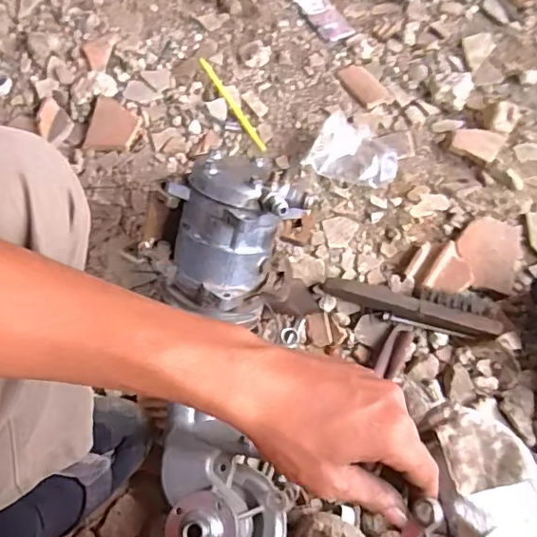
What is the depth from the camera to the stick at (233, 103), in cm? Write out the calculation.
Edges: (199, 60), (266, 151)
Actual size across the line of sight ≈ 18.0 cm
Size in the image = √((266 − 199)² + (151 − 60)²) = 113 px
Focal length ≈ 550 px
Distance from the camera = focal length × actual size ÷ size in the image = 550 × 18.0 ÷ 113 = 87.6 cm
